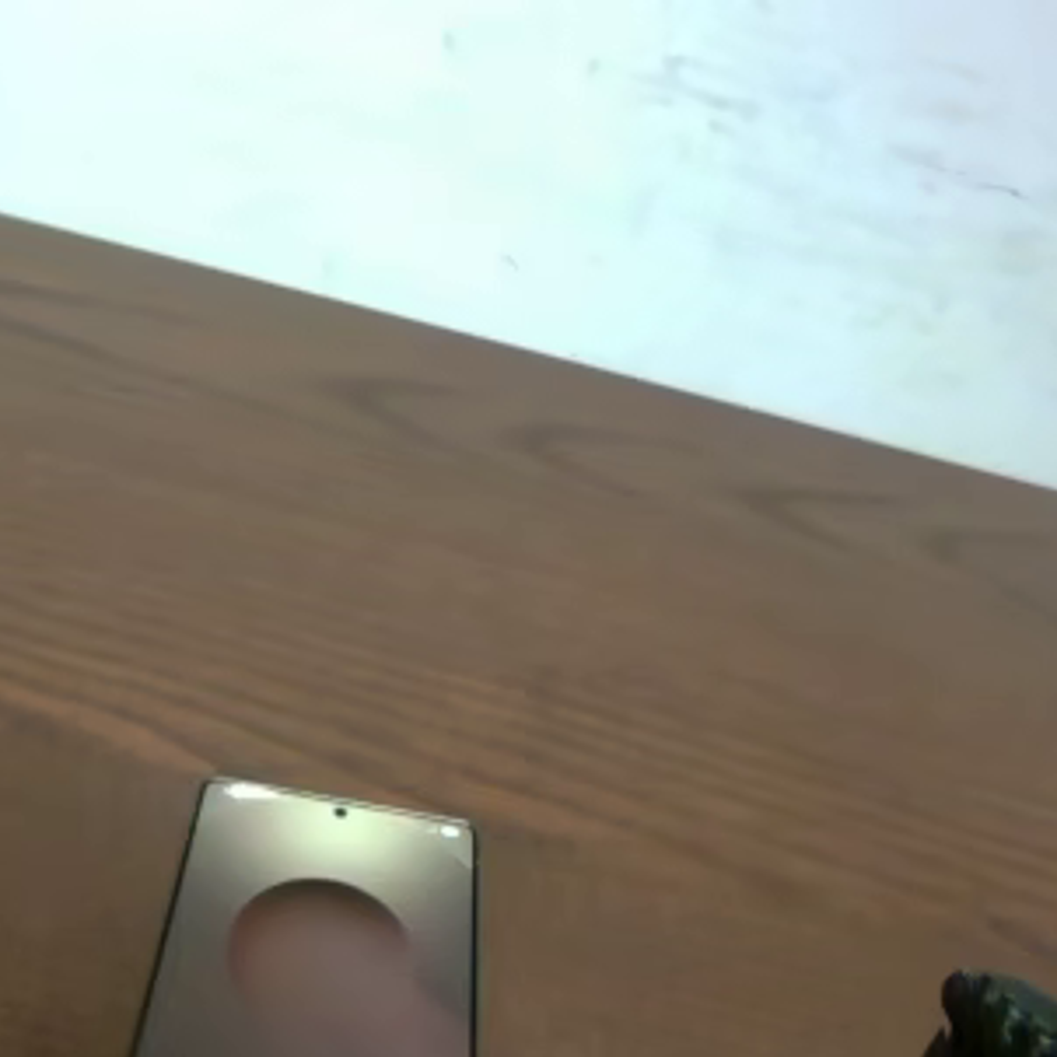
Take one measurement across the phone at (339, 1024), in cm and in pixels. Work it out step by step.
Real size ~ 7.8 cm
Opposite edges: (140, 1019), (472, 1028)
Apparent size = sqrt((472 - 140)**2 + (1028 - 1019)**2) = 332 px
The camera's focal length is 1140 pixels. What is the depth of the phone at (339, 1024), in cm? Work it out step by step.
Distance = focal length * real size / apparent size = 1140 * 7.8 / 332 = 26.8 cm
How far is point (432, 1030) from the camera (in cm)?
27.4
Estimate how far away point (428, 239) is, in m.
0.583
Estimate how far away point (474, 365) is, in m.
0.578
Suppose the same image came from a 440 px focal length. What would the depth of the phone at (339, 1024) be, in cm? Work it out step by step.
Distance = focal length * real size / apparent size = 440 * 7.8 / 332 = 10.3 cm
